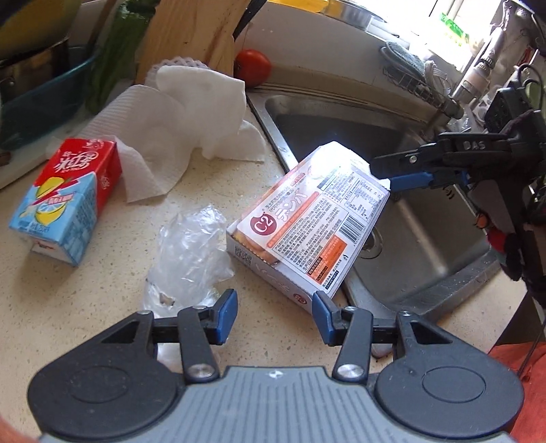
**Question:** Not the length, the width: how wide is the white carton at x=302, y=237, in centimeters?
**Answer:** 8.6 centimeters

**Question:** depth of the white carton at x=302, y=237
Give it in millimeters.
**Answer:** 187 millimeters

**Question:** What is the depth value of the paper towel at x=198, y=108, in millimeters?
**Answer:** 207 millimeters

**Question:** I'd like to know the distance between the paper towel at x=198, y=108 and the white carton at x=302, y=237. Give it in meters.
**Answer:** 0.153 meters

